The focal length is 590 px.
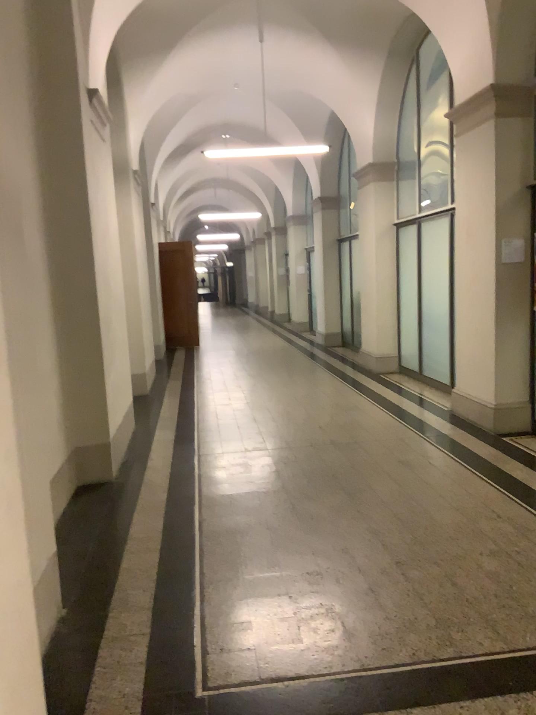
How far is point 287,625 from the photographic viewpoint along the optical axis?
2553 millimetres

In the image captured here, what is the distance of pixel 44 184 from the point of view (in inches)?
168

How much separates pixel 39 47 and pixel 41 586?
3.65 metres

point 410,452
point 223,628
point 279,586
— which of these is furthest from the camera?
point 410,452

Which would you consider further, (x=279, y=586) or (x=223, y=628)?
(x=279, y=586)

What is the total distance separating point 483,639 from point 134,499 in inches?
97.7

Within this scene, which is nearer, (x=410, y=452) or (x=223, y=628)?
(x=223, y=628)

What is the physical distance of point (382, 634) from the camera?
8.08 ft

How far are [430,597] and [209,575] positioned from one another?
107cm

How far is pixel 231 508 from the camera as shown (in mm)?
3844

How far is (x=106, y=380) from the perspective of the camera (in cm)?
471

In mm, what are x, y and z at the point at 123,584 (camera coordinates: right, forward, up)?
(-717, 2959, -1165)

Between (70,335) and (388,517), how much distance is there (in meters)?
2.63

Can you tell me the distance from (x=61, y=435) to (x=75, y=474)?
33cm

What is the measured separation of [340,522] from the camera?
356 centimetres

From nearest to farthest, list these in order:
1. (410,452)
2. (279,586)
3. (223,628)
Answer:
(223,628)
(279,586)
(410,452)

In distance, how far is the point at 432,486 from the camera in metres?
4.07

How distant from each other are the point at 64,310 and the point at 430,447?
310 centimetres

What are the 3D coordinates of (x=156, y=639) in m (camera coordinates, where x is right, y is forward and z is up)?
(-0.46, 2.49, -1.21)

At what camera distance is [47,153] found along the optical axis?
426 centimetres

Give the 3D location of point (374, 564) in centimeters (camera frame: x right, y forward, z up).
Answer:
(55, 304, -110)

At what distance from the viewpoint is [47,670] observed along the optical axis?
2.29 metres
